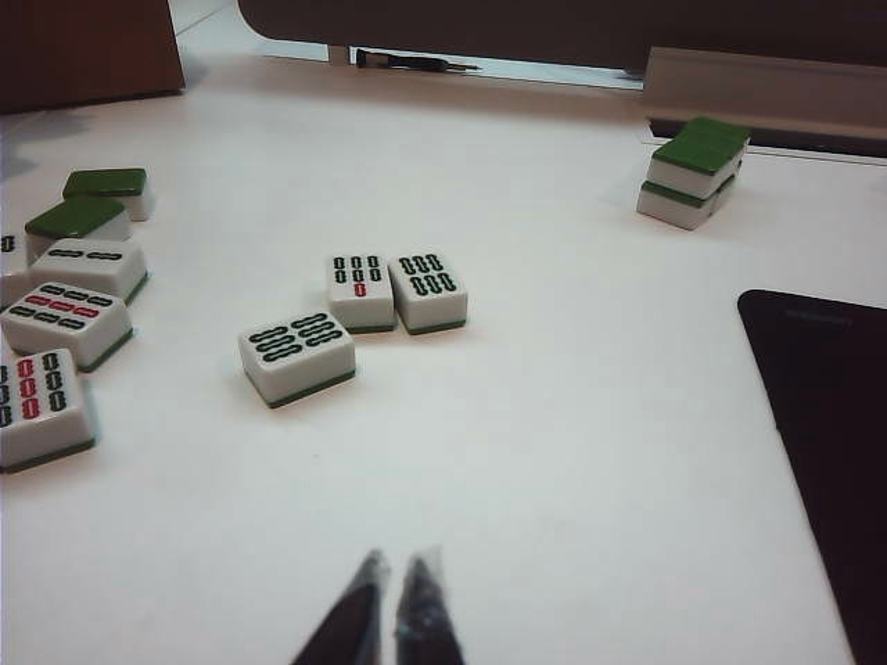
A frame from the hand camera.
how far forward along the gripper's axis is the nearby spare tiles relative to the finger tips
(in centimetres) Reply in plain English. That'd be 21.9 cm.
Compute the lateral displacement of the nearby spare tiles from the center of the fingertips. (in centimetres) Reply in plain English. Estimate: 4.4 cm left.
